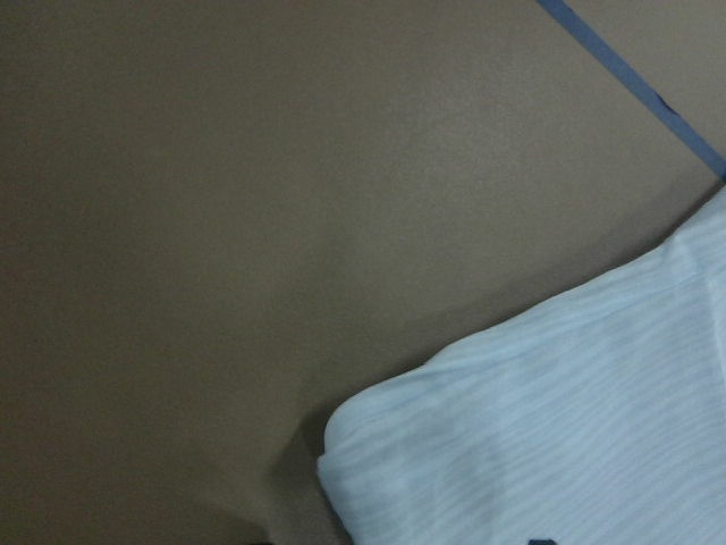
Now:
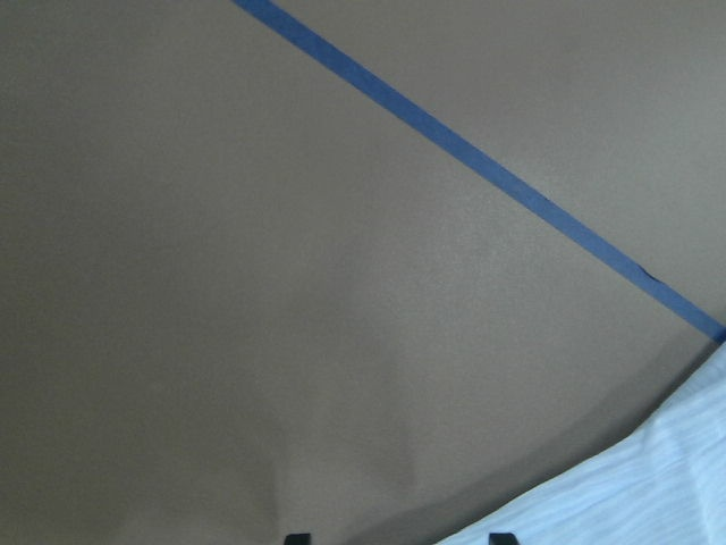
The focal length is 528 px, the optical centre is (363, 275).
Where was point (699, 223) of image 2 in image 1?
[711, 60]
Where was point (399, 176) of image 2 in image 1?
out of view
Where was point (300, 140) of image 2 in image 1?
out of view
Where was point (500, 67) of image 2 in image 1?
out of view
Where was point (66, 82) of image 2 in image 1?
out of view
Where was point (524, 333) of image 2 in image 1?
[548, 147]
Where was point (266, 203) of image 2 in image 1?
out of view
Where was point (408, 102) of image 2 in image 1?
out of view
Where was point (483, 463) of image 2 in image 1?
[510, 271]
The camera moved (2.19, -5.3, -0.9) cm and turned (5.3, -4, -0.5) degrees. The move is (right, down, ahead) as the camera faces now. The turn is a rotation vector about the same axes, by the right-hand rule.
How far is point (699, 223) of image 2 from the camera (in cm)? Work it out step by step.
Match in image 1: (711, 60)
Lens distortion: small
Without the rotation = (711, 60) rotated by (-5.3, 4, 0.5) degrees = (755, 109)
Shift in y = 109 − 223 = -114 px
Pixels from centre = 109 − 275 = -166 px
Depth = (focal length × move down − pixels from centre × move ahead) / shift = (528 × (-5.3) − (-166) × (-0.9)) / (-114) = (-2798.4 − 149.4) / (-114) = -2947.8 / (-114) = 25.9 cm
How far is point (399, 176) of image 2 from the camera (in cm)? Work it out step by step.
Match in image 1: out of view, so can't triangulate
Depth ≈ 20.5 cm
